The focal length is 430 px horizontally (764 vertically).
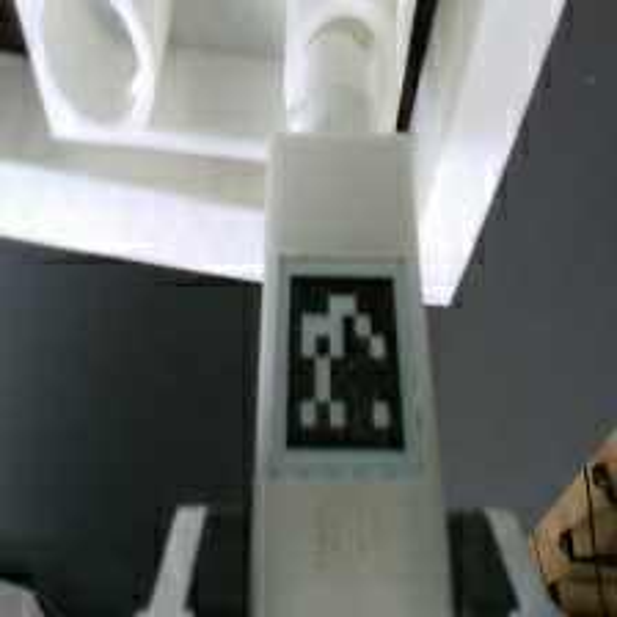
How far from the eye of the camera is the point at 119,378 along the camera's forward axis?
24.1cm

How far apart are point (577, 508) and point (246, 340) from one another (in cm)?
157.0

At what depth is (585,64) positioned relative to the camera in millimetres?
152

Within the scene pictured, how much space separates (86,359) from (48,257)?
4.6cm

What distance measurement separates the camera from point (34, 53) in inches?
4.69

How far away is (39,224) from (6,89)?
0.088 feet

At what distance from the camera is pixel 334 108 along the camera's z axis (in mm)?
95

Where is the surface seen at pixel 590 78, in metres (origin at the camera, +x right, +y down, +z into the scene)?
(0.098, -0.045, 0.154)

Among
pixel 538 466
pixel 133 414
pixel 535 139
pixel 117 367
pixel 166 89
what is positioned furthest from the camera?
pixel 538 466

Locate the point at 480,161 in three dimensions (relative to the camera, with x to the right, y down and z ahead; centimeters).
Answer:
(5.2, -2.5, 13.5)

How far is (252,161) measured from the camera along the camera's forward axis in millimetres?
142

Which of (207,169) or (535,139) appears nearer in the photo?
(207,169)

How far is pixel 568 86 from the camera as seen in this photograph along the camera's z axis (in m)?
0.156

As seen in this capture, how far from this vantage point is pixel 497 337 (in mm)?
222

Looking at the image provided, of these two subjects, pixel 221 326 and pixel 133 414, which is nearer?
pixel 221 326

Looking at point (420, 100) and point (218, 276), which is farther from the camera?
point (218, 276)

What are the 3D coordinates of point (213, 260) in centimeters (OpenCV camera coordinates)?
(-3.6, -0.9, 15.5)

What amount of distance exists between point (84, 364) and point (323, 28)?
19.1 cm

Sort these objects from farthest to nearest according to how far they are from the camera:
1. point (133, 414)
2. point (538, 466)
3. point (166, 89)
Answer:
point (538, 466)
point (133, 414)
point (166, 89)

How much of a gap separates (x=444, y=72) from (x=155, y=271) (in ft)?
0.445

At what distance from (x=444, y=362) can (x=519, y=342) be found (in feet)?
0.121

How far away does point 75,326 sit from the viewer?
0.220 meters

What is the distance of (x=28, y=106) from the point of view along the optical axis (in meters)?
0.143
